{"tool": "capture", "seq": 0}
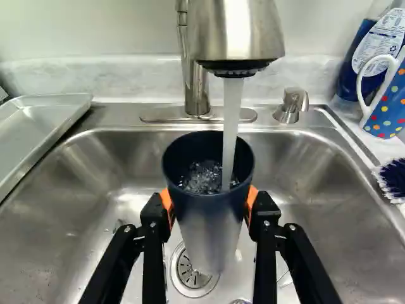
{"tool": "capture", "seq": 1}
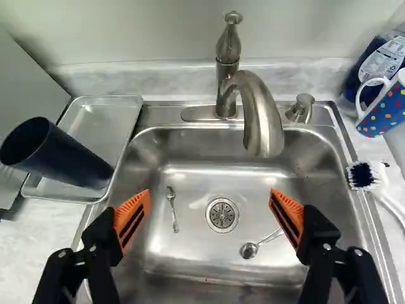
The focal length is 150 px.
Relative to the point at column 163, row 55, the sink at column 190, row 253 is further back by 2.8 in.
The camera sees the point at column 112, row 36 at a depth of 14.4 in.
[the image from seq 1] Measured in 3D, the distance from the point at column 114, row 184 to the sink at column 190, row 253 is 12.2 in.
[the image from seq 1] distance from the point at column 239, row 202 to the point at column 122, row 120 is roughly 18.3 in
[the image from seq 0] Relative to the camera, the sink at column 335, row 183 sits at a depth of 10.8 in.
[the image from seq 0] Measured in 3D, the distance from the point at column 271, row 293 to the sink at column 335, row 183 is 11.0 in.
